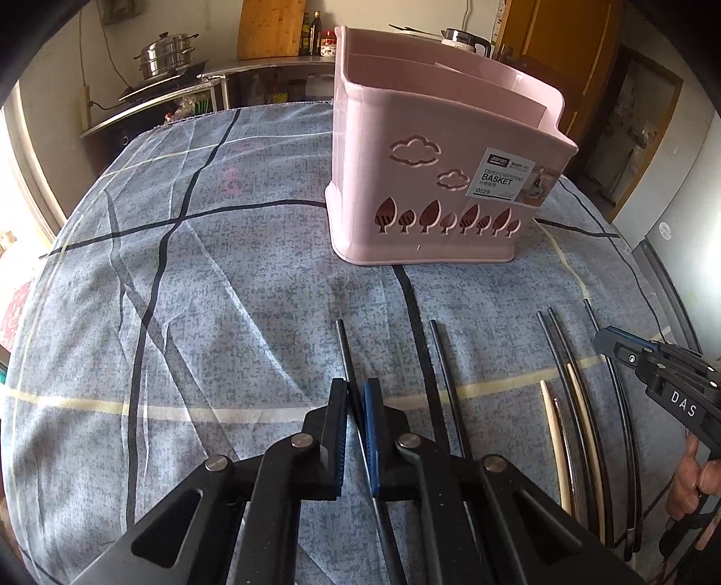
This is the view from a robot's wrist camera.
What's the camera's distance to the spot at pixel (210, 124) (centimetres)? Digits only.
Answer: 29.5
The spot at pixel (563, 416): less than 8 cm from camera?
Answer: no
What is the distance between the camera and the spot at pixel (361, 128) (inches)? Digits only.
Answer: 4.1
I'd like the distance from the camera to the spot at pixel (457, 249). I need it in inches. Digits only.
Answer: 7.1
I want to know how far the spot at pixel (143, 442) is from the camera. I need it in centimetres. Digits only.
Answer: 10.0
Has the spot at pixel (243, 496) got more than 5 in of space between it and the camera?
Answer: no
